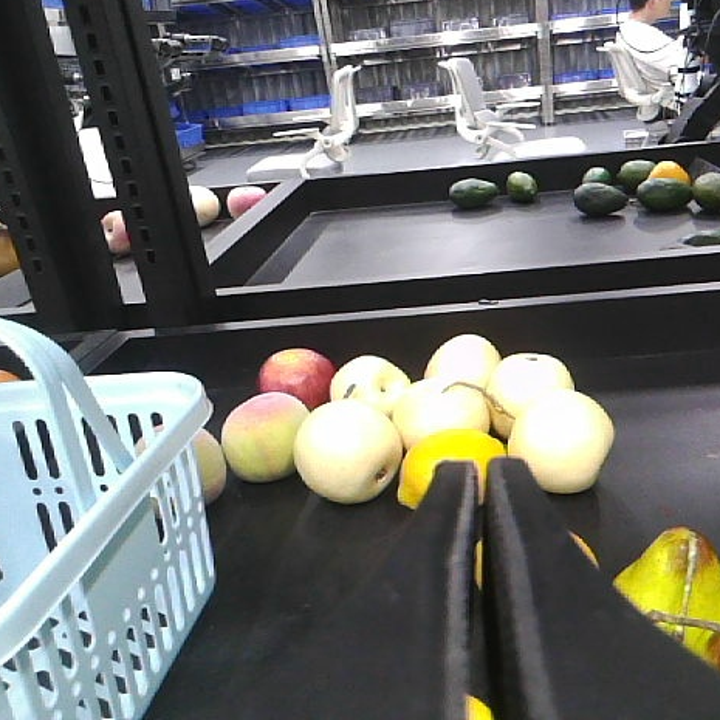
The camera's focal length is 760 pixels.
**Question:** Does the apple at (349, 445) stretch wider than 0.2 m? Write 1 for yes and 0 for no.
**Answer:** 0

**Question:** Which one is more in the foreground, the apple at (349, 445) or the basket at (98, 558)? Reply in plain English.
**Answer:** Between the basket at (98, 558) and the apple at (349, 445), the nearer to the camera turns out to be the basket.

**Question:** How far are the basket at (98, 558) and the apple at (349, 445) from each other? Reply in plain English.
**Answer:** Measured in 3D, the distance from the basket at (98, 558) to the apple at (349, 445) is 0.233 m.

